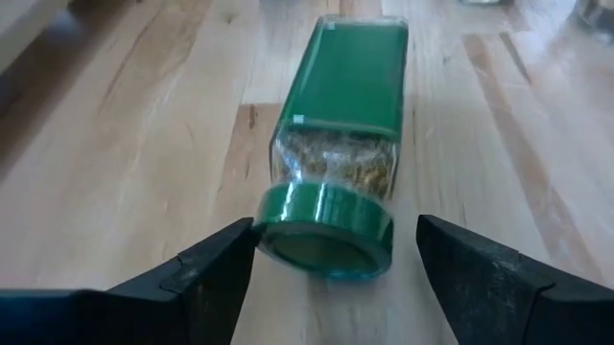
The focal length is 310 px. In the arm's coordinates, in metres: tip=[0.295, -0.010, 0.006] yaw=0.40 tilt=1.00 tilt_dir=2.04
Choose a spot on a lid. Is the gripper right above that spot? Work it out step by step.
Lid: at (321, 225)
Where the gripper would land: (338, 229)
Offset right in the image ≈ -0.005 m
Offset up in the image ≈ -0.011 m
Image right, in the arm's axes = (cos(yaw), sin(yaw)) = (cos(0.40), sin(0.40)) = (0.921, 0.389)
Image up, in the arm's axes = (-sin(yaw), cos(yaw)) = (-0.389, 0.921)
Move = offset right · image right + offset up · image up = -0.005 · (0.921, 0.389) + (-0.011) · (-0.389, 0.921) = (0.000, -0.012) m
Goal = tip + move = (0.295, -0.010) + (0.000, -0.012) = (0.295, -0.022) m
Length of the move = √(0.000² + (-0.012)²) = 0.012 m
Lined up (within 0.02 m)? 0.012 < 0.02, so yes
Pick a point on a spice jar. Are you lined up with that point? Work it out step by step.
Spice jar: at (336, 126)
Where the gripper would land: (338, 229)
Offset right in the image ≈ 0.001 m
Offset up in the image ≈ 0.022 m
Image right, in the arm's axes = (cos(yaw), sin(yaw)) = (cos(0.40), sin(0.40)) = (0.921, 0.389)
Image up, in the arm's axes = (-sin(yaw), cos(yaw)) = (-0.389, 0.921)
Move = offset right · image right + offset up · image up = 0.001 · (0.921, 0.389) + 0.022 · (-0.389, 0.921) = (-0.008, 0.021) m
Goal = tip + move = (0.295, -0.010) + (-0.008, 0.021) = (0.287, 0.011) m
Length of the move = √((-0.008)² + 0.021²) = 0.022 m
Lined up (within 0.02 m)? 0.022 ≥ 0.02, so no
